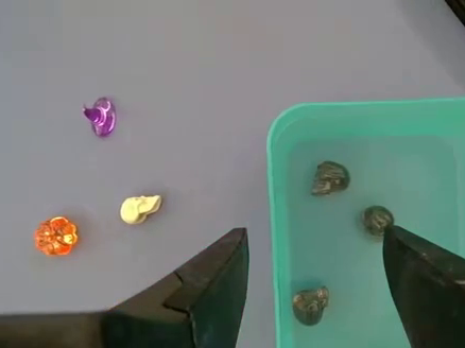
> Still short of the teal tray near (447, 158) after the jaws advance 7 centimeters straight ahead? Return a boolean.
True
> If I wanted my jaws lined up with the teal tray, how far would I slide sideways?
Right by 9.2 centimeters.
